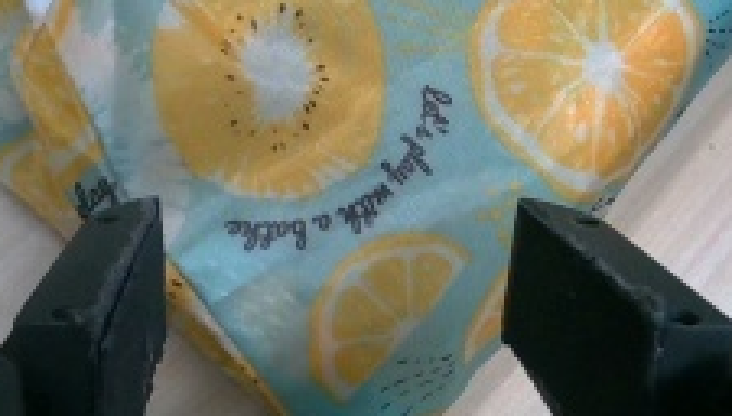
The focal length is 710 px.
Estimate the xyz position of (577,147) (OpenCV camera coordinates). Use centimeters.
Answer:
(4.1, -1.2, 14.5)

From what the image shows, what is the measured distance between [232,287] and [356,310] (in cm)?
2.4

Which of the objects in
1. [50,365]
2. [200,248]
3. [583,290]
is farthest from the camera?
[200,248]

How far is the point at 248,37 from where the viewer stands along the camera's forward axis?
0.452 feet

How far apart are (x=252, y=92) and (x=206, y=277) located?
37 millimetres

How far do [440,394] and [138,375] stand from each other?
7.6 cm

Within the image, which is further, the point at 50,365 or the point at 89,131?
the point at 89,131

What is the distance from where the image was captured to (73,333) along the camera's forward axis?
0.209 ft

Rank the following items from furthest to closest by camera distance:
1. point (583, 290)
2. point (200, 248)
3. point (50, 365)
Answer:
point (200, 248) > point (583, 290) > point (50, 365)

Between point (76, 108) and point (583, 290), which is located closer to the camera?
point (583, 290)

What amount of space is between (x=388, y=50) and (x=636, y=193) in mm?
99

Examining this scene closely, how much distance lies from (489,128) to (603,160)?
0.025 m

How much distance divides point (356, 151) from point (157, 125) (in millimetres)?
40

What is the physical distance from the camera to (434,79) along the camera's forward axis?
14.1 cm

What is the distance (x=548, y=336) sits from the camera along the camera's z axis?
96 millimetres

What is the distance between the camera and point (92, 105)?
0.136 meters

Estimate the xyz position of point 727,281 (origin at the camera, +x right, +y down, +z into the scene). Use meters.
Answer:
(0.095, 0.020, 0.201)

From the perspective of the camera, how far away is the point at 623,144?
151 millimetres

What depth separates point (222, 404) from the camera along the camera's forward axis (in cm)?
15.9

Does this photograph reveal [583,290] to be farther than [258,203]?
No

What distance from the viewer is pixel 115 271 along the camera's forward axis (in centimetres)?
7.5

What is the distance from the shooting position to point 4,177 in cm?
15.9

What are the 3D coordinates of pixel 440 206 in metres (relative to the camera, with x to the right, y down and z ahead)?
(0.014, 0.000, 0.139)
